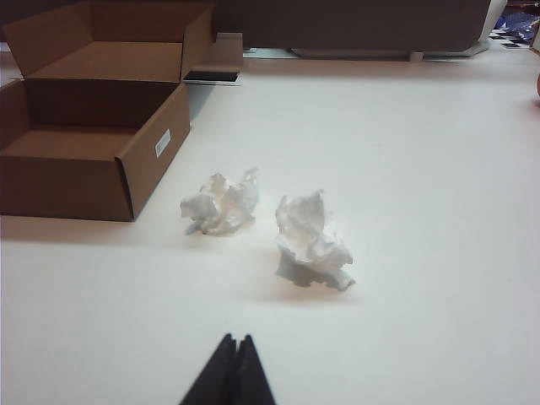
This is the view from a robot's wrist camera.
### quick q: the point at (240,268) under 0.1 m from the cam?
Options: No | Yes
No

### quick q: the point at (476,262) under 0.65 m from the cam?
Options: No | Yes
Yes

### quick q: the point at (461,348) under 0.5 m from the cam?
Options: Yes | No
Yes

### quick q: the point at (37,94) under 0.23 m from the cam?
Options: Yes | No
No

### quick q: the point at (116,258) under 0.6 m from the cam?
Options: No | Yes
Yes

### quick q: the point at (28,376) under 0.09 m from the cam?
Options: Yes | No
No

